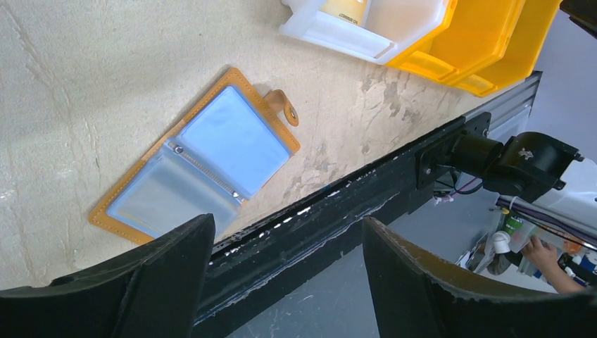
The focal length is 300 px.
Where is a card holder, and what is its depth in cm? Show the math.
Position in the image: (202, 172)
Edges: (134, 241), (283, 93)
Span in the image = sqrt((283 - 134)**2 + (241 - 93)**2) = 210 px
Real span ~ 17.5 cm
Distance from the camera = focal length * real span / span in the image = 300 * 17.5 / 210 = 25.0 cm
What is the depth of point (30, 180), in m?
0.192
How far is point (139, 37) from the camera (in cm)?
19.7
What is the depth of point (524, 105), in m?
0.630
